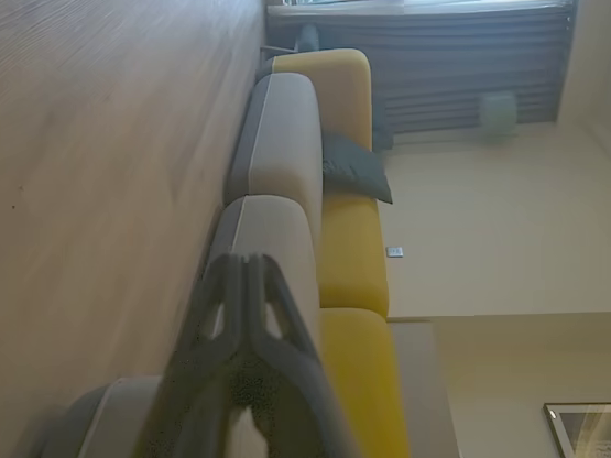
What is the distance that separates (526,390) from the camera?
2834 millimetres

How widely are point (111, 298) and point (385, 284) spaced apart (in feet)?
5.351

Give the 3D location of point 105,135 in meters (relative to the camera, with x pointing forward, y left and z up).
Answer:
(1.122, 0.435, 0.200)

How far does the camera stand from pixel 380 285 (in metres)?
2.519

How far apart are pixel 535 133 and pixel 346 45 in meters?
1.592

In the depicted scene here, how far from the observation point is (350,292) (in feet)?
8.075

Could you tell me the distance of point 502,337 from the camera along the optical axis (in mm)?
2909

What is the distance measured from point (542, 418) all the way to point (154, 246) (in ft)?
7.180

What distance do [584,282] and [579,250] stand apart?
0.862ft

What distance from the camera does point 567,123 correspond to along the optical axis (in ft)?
13.850

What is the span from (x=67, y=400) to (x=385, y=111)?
3.580 m

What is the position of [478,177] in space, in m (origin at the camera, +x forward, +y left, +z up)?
(3.775, -1.161, 0.352)

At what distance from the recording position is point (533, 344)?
293.4cm

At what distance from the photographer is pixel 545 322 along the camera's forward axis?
9.339 feet

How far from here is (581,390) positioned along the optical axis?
9.275 feet

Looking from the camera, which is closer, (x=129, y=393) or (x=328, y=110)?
(x=129, y=393)

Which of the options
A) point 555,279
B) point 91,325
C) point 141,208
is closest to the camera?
point 91,325

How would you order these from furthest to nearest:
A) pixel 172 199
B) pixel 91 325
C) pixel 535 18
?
pixel 535 18 → pixel 172 199 → pixel 91 325

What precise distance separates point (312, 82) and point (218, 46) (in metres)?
0.983

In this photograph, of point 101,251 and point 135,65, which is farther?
point 135,65

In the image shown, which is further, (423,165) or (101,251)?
(423,165)

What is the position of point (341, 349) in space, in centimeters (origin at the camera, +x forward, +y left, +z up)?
(221.6, -13.6, -48.5)

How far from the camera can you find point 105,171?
1.116 metres
